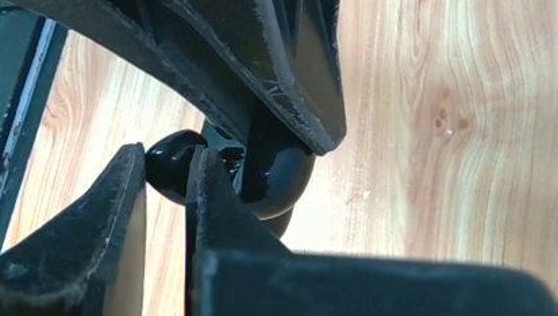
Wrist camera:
What's the camera depth reading for the spot at pixel (115, 253)?

Somewhere near 8.1 cm.

What is the direct line distance between the spot at pixel (115, 253) and the spot at pixel (165, 14)?

Close to 5.2 cm.

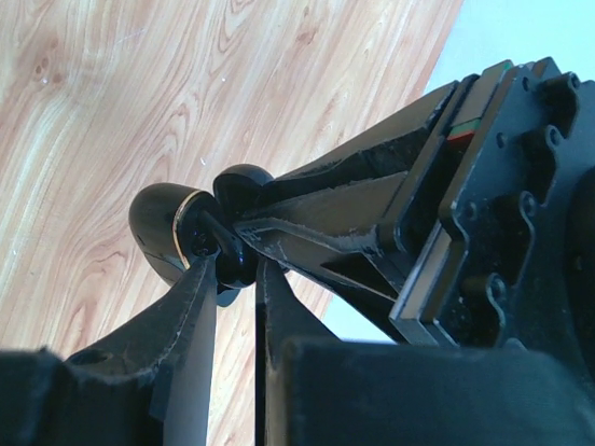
What's the camera depth reading for the spot at pixel (11, 130)?

Somewhere near 24.1 cm.

What is the direct line distance between the spot at pixel (11, 130) and the spot at pixel (290, 295)?

Close to 21.7 cm.

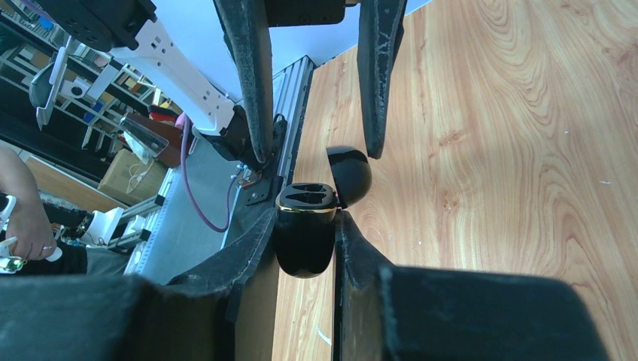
What's the camera depth reading for the spot at pixel (156, 121)?

Somewhere near 101.2 cm.

What is the direct line distance between the spot at pixel (74, 172) and the spot at pixel (28, 128)?

Close to 60.4 cm.

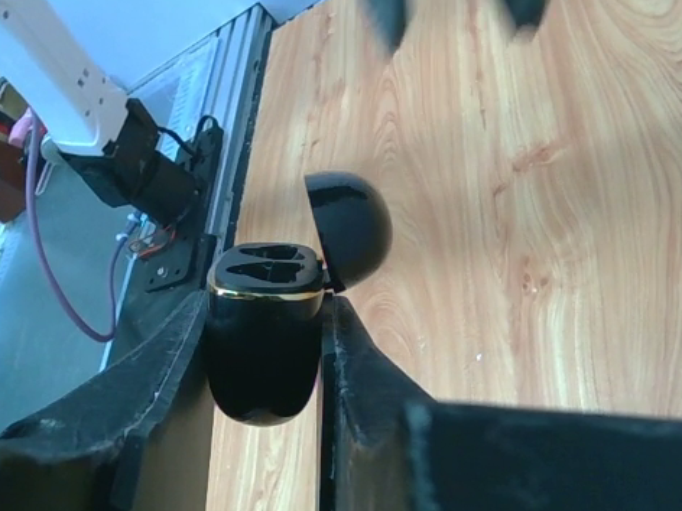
What's the camera depth reading for the spot at pixel (244, 127)?

Somewhere near 68.0 cm.

What is the direct line distance between the spot at pixel (244, 127) and the spot at pixel (64, 427)?

Close to 63.9 cm.

